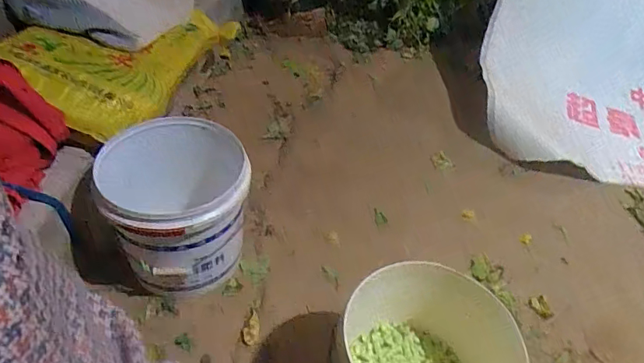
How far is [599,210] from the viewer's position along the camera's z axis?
1.154 meters

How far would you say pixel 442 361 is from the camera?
0.775m

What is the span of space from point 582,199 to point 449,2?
0.949 m

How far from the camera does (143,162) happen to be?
0.857m

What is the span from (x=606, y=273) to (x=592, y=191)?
26.4cm

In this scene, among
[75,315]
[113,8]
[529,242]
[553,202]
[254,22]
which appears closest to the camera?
[75,315]

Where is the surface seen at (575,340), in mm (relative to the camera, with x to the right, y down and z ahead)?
(481, 302, 888)

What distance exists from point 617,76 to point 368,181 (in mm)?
902

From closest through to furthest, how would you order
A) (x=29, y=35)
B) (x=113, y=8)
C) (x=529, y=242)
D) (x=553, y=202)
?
1. (x=29, y=35)
2. (x=113, y=8)
3. (x=529, y=242)
4. (x=553, y=202)

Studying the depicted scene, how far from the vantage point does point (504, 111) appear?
50.81 inches

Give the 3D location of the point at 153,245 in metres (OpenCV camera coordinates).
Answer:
(-0.274, 0.104, 0.758)

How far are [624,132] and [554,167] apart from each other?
1.091 ft

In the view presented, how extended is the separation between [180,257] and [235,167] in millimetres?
182

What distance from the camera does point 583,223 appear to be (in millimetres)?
1126

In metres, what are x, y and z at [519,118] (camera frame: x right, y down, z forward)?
(0.545, -0.175, 1.290)

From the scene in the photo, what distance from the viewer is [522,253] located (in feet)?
3.424

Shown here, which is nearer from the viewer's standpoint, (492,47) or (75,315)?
(75,315)

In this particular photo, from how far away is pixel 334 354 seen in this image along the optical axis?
65.7 centimetres

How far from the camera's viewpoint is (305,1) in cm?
160.6

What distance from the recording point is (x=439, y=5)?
172.0 cm

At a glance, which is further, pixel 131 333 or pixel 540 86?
pixel 540 86

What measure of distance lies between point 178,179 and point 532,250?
782 millimetres

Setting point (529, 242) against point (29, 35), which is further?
point (529, 242)
